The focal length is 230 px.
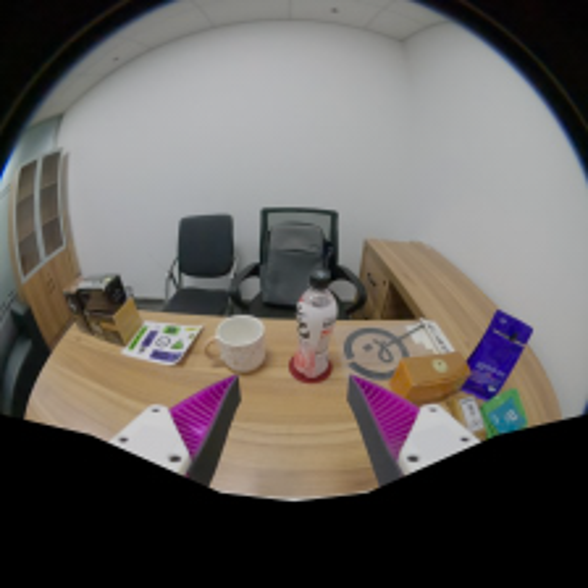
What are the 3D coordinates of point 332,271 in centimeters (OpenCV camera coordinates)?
(20.5, -11.8, 123.9)

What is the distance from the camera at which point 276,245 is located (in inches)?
43.52

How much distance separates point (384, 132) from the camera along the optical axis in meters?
1.211

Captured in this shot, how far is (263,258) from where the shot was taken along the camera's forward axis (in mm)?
1180

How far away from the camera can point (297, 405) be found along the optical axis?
0.375 metres

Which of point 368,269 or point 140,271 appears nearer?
point 368,269

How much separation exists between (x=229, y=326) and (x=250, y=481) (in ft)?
0.980

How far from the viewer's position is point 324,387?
41.2cm

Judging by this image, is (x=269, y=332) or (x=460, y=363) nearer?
(x=460, y=363)

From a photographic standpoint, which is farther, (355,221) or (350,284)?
(350,284)

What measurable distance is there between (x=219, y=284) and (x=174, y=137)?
1.213 meters

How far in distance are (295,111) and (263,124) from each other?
0.230 m

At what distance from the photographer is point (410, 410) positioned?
0.321 ft

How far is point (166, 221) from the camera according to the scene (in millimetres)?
1502

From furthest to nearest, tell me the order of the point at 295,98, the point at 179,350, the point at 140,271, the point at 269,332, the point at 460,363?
the point at 140,271, the point at 295,98, the point at 269,332, the point at 179,350, the point at 460,363

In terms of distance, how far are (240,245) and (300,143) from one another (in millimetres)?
848

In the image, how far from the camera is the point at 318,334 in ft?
1.199

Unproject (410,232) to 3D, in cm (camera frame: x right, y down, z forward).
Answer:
(86.3, -45.2, 150.7)

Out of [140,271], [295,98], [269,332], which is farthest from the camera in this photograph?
[140,271]

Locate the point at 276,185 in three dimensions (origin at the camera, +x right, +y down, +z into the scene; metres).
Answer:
(-0.117, -0.725, 1.419)

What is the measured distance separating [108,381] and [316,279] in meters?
0.497

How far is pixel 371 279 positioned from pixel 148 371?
1.074m

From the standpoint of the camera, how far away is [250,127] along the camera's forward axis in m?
1.205
